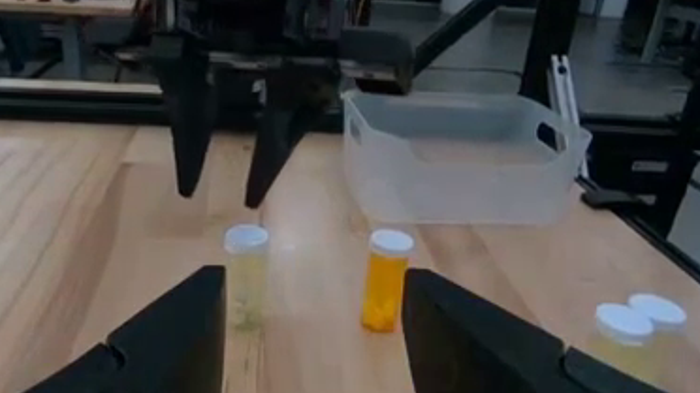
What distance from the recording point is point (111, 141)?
628 millimetres

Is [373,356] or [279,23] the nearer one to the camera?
[279,23]

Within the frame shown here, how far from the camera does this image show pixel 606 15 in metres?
4.506

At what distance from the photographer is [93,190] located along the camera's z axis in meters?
0.519

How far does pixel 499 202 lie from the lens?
55.1 centimetres

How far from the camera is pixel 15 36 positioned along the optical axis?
8.111ft

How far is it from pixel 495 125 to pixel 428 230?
0.185 meters

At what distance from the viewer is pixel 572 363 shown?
74mm

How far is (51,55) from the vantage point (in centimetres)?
270.7

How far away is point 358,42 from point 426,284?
0.744 feet

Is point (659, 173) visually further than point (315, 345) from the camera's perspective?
Yes

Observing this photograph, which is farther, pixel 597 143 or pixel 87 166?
pixel 597 143

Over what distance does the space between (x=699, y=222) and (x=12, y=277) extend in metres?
2.558

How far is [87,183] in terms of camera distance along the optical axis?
529mm

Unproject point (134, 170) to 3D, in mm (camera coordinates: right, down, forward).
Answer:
(-209, -26, 569)

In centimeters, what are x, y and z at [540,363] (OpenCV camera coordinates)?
(2.2, 1.9, 7.4)

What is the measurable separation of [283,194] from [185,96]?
24.4cm

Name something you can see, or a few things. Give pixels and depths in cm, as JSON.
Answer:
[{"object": "orange bottle", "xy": [388, 282], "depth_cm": 38.3}]
